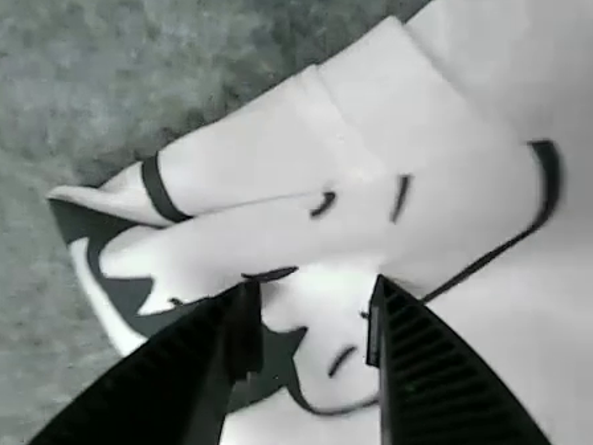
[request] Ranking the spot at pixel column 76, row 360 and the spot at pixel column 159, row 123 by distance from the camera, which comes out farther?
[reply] spot at pixel column 76, row 360
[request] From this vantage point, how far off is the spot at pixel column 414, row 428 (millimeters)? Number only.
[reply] 86
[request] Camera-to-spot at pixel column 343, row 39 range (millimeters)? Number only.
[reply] 123
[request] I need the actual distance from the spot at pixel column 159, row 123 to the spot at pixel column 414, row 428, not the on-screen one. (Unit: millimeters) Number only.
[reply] 83
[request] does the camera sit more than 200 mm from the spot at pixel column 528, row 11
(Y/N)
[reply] N
